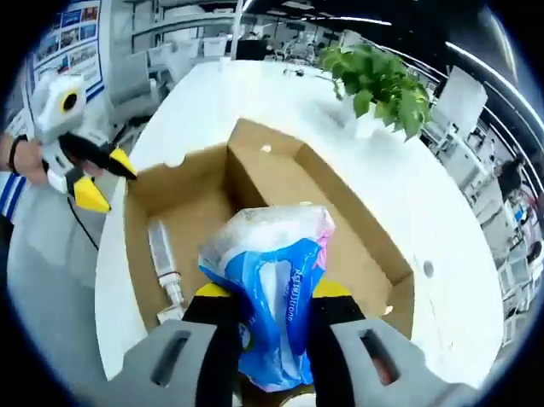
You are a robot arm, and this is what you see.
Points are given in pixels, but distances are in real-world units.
Pixel (301,171) and pixel (279,302) sit about 26.3 cm from each other.
The real-world distance between pixel (180,125) and pixel (124,141) is approximately 177.5 cm.
The distance between the lens and pixel (167,194) is 23.2 cm.
